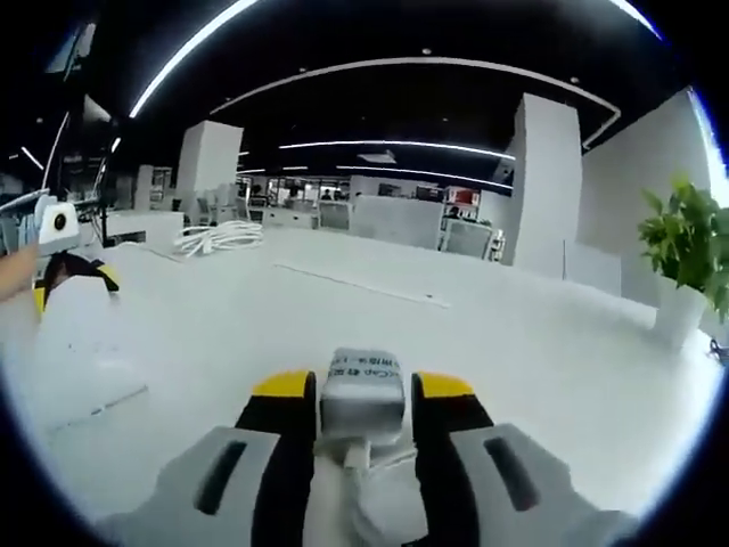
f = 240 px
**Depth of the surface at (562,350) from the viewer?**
approx. 19.8 cm

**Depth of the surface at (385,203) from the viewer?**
approx. 118.4 cm

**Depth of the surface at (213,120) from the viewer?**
approx. 352.9 cm

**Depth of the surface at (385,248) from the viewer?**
approx. 72.6 cm

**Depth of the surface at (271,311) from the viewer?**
approx. 23.4 cm

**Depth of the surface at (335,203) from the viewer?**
approx. 246.5 cm

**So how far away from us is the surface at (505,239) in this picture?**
approx. 246.6 cm

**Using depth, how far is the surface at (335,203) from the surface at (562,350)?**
approx. 246.6 cm

